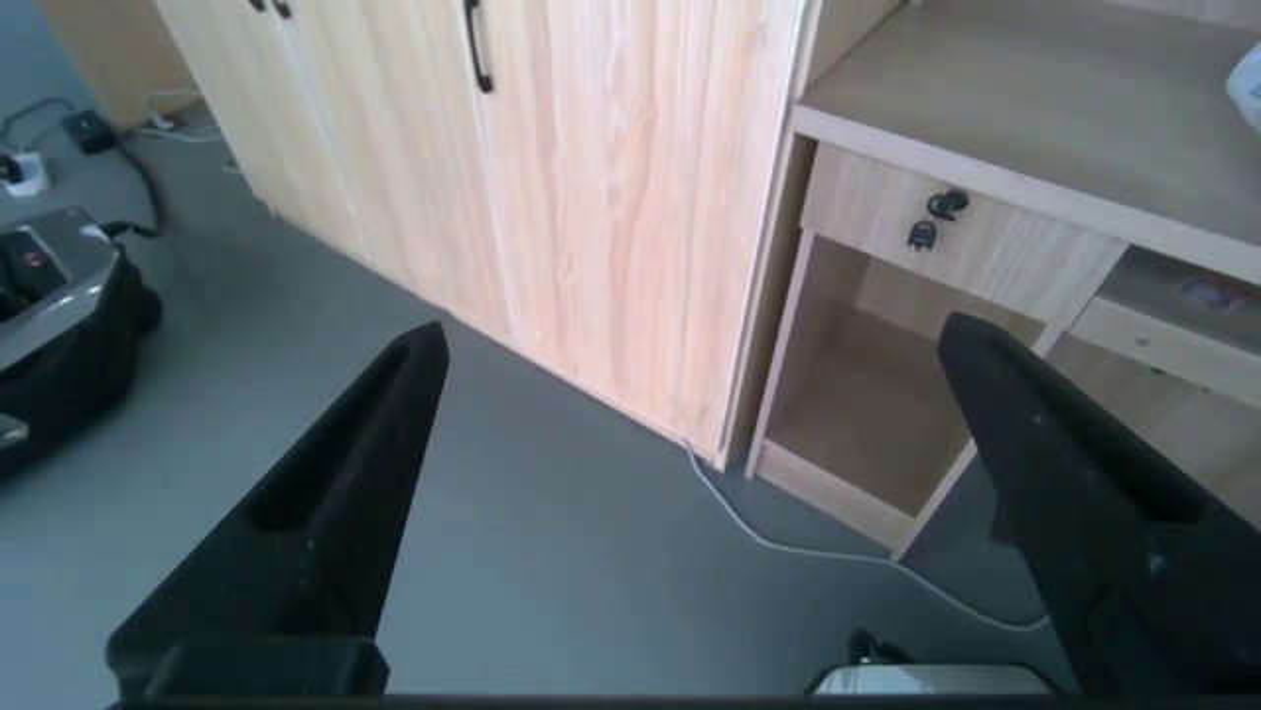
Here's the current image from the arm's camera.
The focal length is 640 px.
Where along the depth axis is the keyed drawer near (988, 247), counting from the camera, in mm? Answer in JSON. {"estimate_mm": 609}
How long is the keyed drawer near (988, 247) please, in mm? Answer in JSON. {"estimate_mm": 277}
